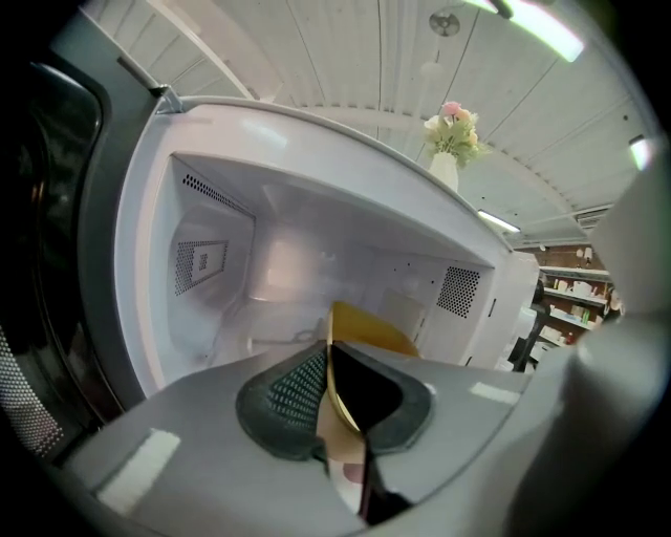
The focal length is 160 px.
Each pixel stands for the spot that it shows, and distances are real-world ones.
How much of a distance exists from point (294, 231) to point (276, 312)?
0.169 m

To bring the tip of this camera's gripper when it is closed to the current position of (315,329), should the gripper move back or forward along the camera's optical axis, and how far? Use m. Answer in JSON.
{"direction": "forward", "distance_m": 0.144}

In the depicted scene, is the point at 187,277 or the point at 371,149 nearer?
the point at 371,149

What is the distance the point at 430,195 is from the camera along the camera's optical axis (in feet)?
0.279

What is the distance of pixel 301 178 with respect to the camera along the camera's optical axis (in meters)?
0.070

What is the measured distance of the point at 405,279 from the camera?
0.261 meters

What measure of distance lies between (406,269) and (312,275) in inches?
7.75

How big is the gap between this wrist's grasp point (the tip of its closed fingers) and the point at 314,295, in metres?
0.256

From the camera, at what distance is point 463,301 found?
15.5 cm

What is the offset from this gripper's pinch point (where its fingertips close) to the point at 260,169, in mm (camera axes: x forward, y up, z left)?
(-43, 100, 43)

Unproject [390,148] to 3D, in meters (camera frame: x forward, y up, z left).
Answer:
(0.070, 0.062, -0.031)

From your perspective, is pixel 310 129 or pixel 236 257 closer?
pixel 310 129

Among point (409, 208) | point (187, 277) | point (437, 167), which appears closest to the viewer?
point (409, 208)

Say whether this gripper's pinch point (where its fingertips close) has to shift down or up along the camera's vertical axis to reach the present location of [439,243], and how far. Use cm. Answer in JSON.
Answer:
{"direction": "up", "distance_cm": 7.1}

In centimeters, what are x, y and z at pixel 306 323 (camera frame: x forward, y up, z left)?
(26.8, -10.3, 4.4)

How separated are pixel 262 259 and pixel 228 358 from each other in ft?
0.716

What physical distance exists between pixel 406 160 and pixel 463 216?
0.066m

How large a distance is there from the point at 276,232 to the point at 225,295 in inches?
6.28

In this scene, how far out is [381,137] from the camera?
6.665 ft

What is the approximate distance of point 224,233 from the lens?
0.203 metres

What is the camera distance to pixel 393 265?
0.980 feet

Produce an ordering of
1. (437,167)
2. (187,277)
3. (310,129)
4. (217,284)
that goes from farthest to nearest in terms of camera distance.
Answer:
(437,167) > (217,284) > (187,277) > (310,129)

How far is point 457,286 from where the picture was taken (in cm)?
16.7

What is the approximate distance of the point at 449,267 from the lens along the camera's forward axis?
18.5cm

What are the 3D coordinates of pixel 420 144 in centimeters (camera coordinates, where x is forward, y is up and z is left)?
(185.2, 182.9, -134.7)

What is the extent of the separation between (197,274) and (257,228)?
0.161m

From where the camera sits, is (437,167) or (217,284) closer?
(217,284)
